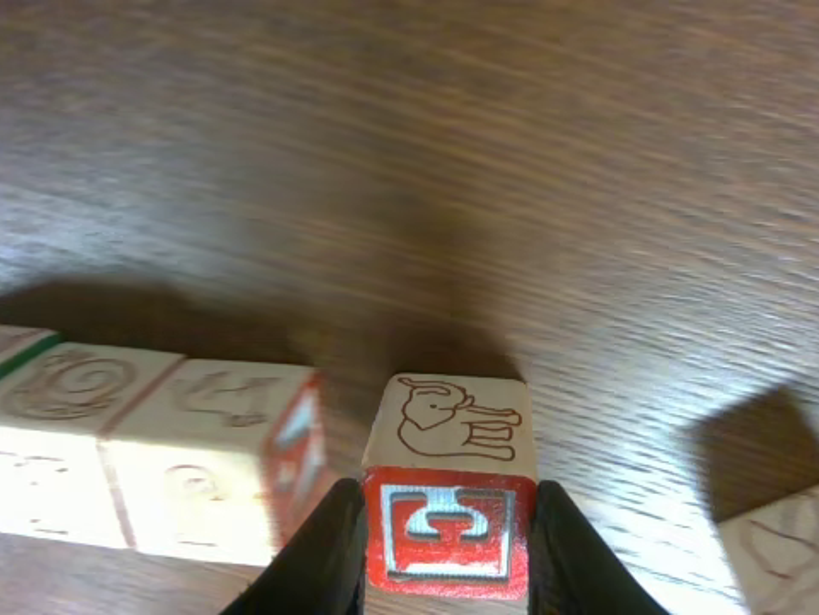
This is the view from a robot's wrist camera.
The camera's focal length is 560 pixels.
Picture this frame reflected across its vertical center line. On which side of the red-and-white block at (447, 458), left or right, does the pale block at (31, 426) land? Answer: right
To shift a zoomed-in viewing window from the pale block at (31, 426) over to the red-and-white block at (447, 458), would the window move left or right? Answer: right
